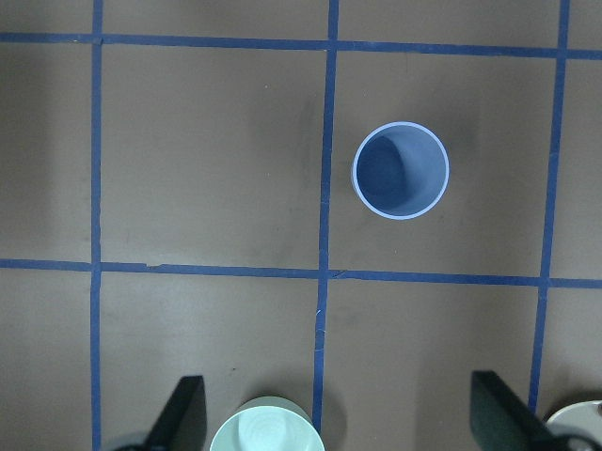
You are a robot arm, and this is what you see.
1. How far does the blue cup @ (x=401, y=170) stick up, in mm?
about 97 mm
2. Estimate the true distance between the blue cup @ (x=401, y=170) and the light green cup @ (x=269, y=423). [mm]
about 312 mm
